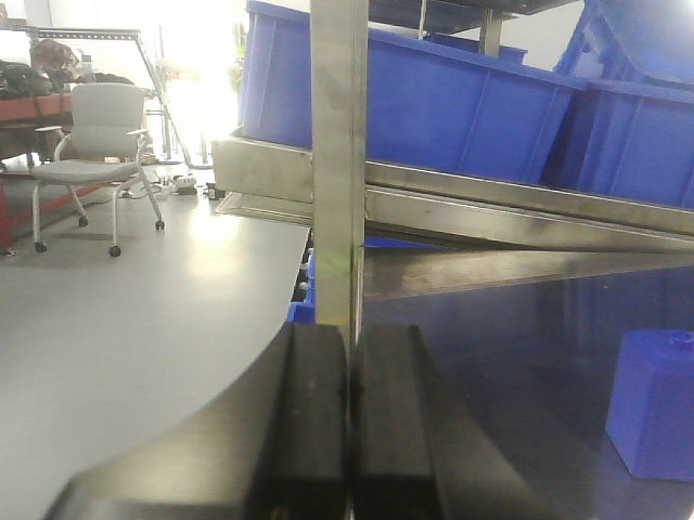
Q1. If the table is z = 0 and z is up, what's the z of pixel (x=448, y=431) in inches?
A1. 6.3 inches

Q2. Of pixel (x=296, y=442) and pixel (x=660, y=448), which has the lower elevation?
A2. pixel (x=660, y=448)

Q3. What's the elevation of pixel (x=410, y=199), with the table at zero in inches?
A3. 2.4 inches

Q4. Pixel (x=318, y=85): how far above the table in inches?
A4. 7.5 inches

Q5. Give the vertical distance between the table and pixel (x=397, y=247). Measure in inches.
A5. 0.0 inches

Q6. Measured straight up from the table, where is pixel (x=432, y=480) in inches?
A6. 6.4 inches

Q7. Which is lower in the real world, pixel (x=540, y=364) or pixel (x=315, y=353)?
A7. pixel (x=540, y=364)

